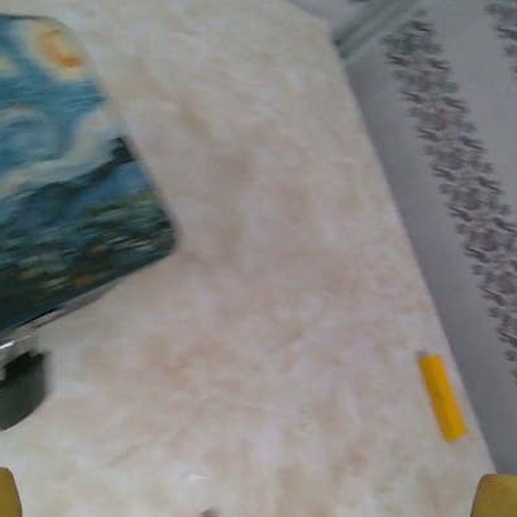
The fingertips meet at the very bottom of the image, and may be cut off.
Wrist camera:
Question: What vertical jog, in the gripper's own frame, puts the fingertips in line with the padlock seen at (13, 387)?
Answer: The gripper's vertical error to the padlock seen at (13, 387), expressed in its own frame, is 0.054 m down.

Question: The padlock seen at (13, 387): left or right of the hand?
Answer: With the gripper as reference, the padlock seen at (13, 387) sits to the left.

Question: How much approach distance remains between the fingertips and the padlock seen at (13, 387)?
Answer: The gripper's remaining advance to be level with the padlock seen at (13, 387) is 0.114 m.

